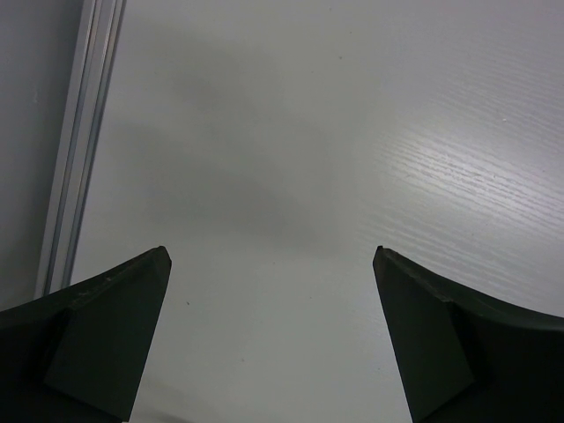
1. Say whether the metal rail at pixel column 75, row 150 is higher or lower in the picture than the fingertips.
higher
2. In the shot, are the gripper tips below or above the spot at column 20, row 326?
above
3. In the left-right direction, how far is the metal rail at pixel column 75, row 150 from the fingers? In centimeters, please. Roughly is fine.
left by 17 cm
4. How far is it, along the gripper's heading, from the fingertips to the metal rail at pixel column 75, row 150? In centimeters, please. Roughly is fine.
15 cm
